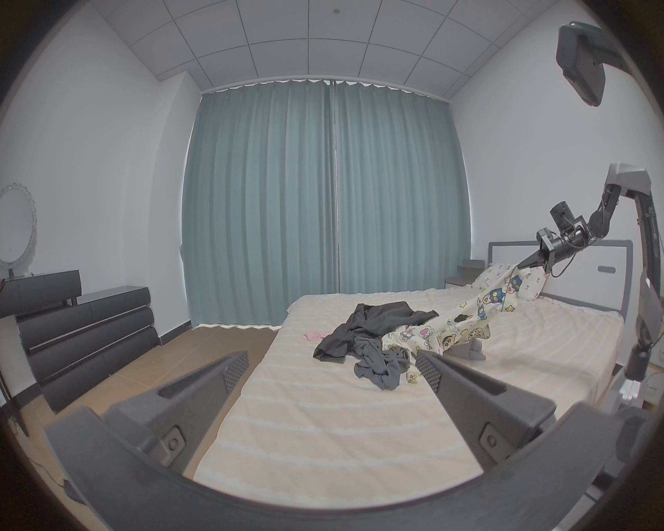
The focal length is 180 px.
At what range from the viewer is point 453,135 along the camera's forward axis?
1.724m

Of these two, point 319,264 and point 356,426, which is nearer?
point 356,426

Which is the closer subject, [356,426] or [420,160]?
[356,426]

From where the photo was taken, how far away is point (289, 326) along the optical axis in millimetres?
870

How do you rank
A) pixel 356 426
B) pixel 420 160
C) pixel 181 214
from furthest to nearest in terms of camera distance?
pixel 420 160 > pixel 181 214 > pixel 356 426

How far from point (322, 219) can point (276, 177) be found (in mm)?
638

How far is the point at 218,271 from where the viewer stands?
5.526 ft

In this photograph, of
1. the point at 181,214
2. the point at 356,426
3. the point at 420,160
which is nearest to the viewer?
the point at 356,426

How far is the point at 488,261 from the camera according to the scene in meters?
1.573

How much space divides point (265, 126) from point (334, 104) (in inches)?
31.73

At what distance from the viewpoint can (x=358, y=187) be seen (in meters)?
1.709

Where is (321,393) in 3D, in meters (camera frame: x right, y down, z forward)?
(-0.025, 0.336, 0.406)

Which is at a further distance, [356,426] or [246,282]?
[246,282]

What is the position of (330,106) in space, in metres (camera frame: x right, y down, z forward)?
(0.001, -1.773, 1.597)

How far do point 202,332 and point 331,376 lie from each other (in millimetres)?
1840

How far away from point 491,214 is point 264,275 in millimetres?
2517

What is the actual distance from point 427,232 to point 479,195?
816mm

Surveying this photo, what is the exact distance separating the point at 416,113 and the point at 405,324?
251.0cm

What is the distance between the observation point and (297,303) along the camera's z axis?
1.302m

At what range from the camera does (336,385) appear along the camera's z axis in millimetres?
437

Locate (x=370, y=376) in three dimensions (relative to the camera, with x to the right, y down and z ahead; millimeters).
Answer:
(115, 322, 460)

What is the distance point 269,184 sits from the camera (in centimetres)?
164.9

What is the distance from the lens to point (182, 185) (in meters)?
1.511
